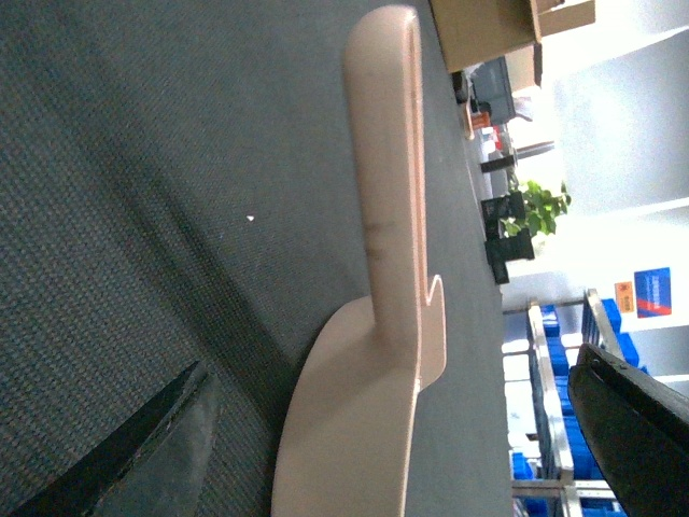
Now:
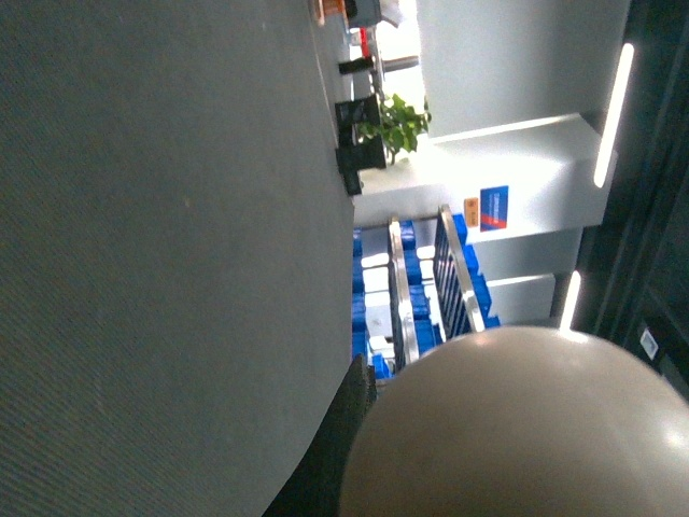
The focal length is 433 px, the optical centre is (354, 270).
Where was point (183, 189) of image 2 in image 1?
hidden
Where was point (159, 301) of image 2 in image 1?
hidden
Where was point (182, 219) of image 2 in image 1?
hidden
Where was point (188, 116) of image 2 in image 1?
hidden
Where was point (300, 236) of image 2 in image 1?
[467, 323]
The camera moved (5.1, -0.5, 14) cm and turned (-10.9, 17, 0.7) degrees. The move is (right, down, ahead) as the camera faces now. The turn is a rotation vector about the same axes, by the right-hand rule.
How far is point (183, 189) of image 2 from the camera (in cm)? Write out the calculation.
Same point in image 1: hidden, so can't triangulate
Estimated depth ≈ 31.6 cm
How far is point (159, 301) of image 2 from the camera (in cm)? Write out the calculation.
Same point in image 1: hidden, so can't triangulate
Estimated depth ≈ 26.8 cm
